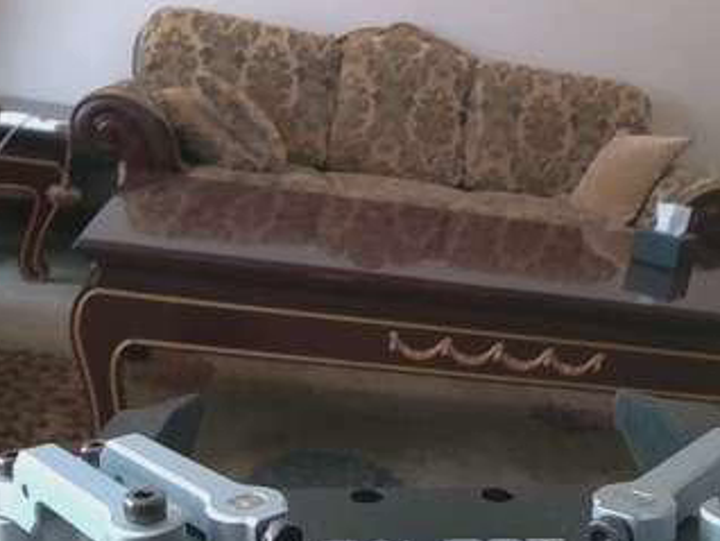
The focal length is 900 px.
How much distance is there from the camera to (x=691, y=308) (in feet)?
6.123

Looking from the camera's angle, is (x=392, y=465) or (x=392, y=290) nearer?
(x=392, y=290)

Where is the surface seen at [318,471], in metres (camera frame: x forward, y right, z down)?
(2.030, -0.094, 0.448)

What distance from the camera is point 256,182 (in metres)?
2.766

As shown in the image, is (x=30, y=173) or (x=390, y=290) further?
(x=30, y=173)

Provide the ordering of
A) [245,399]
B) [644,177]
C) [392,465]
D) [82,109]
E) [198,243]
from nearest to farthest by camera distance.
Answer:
[198,243] < [392,465] < [245,399] < [82,109] < [644,177]

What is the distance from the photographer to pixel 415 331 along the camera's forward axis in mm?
1821

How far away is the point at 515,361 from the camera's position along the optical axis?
6.135 feet

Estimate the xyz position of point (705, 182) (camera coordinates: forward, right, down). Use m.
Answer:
(3.058, 1.194, -0.307)

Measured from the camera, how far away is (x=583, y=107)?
11.735 ft

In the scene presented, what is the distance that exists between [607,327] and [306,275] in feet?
2.112

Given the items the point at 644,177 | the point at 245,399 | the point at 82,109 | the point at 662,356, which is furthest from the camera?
the point at 644,177

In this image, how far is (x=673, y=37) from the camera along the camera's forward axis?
12.708ft

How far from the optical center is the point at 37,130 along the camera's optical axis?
2835mm

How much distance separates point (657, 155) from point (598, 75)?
0.795 m

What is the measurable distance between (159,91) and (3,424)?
4.284 ft

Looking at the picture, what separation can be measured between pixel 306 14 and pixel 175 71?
2.151 feet

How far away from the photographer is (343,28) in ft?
12.106

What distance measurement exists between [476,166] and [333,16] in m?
0.874

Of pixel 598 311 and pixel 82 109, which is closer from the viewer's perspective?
pixel 598 311

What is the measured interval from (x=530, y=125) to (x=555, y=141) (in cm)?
12.1

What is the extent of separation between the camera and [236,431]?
216.9 cm

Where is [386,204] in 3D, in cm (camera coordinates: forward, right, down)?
(254.3, 7.4, -18.9)
